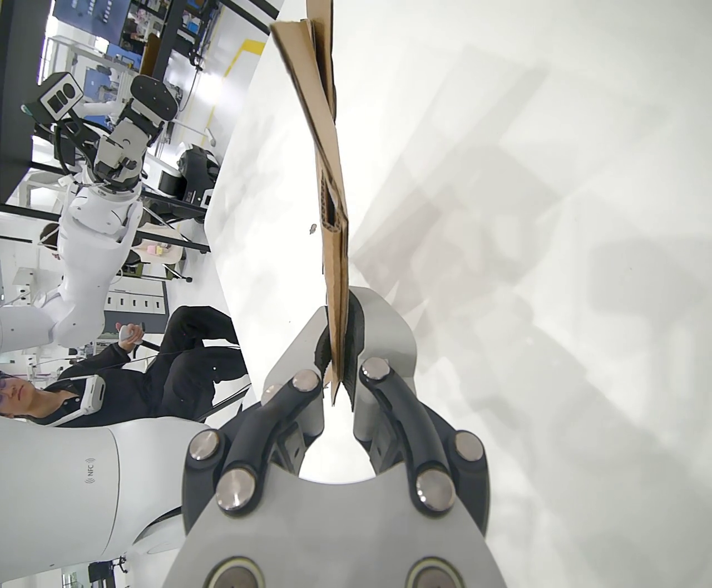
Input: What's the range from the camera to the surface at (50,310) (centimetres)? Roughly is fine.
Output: About 47 centimetres from the camera.
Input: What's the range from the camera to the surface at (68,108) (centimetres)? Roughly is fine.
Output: About 33 centimetres from the camera.
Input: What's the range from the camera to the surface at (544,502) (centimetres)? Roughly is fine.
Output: About 14 centimetres from the camera.
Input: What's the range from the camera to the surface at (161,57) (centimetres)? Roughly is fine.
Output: About 67 centimetres from the camera.
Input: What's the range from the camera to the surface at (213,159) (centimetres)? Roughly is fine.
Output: About 228 centimetres from the camera.
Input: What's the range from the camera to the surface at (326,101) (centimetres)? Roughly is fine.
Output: About 7 centimetres from the camera.
